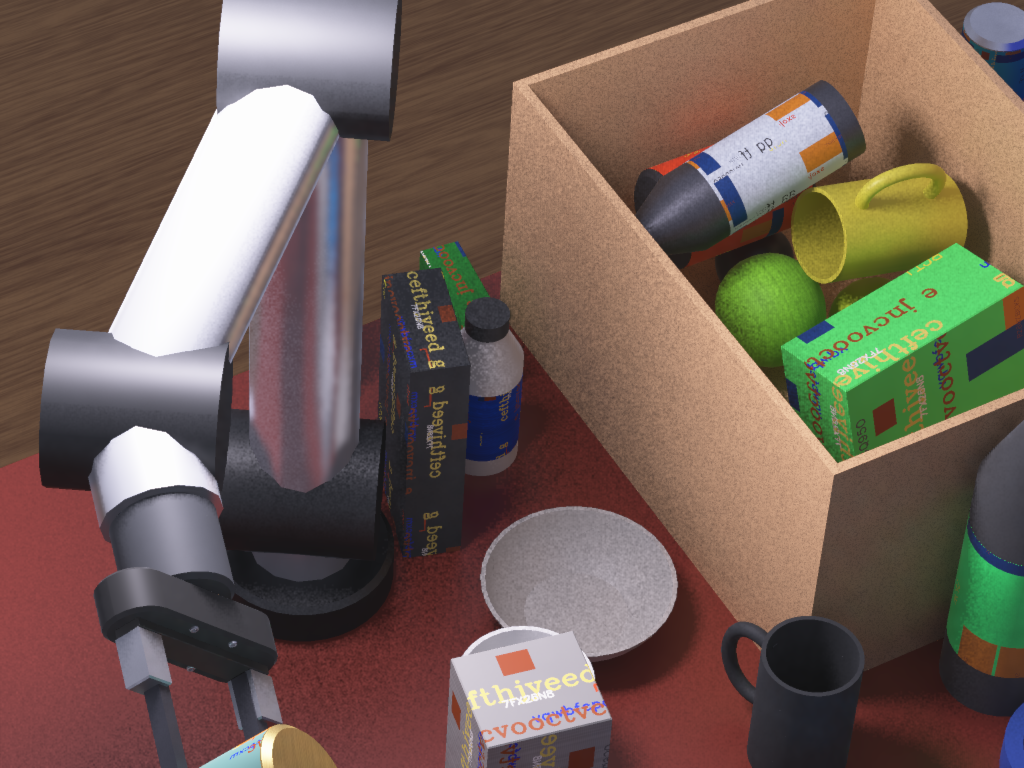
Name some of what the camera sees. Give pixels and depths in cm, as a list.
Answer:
- mug [877, 223]: 259.2 cm

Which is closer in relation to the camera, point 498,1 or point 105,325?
point 105,325

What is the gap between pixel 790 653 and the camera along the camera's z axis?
242.7 cm

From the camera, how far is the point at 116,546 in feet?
7.007

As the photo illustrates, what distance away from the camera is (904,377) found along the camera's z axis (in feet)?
8.300

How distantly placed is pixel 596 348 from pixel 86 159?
1.325m

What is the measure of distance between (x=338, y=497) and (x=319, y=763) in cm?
39.7

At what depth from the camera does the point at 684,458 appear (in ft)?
8.260

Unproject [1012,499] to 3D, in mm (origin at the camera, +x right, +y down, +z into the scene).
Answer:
(310, 71, 2348)

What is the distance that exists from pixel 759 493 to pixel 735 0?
165.6 cm

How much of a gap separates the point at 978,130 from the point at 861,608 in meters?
0.376

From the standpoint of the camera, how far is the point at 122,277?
369.1 cm

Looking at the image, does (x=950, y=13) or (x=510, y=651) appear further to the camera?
(x=950, y=13)

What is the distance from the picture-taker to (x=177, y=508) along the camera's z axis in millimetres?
2128

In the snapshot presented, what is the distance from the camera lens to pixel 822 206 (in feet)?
8.657

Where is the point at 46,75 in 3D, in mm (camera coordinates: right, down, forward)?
(-476, -316, 3886)

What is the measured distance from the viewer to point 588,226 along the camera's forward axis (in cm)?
252.9

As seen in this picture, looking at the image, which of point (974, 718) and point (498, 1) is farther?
point (498, 1)
